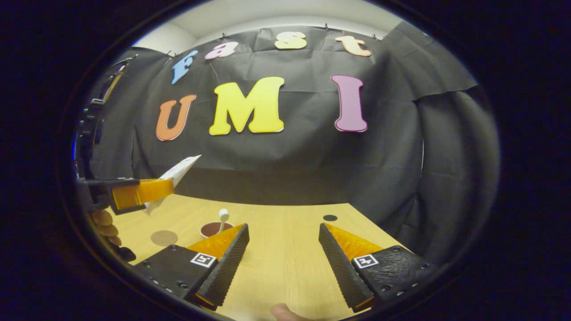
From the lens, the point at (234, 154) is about 59 centimetres away.
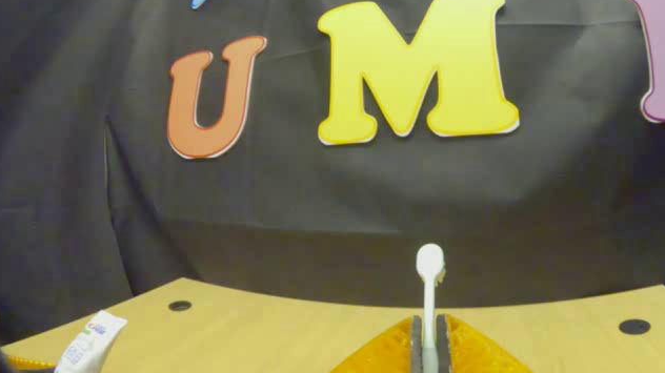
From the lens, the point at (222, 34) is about 71 centimetres away.
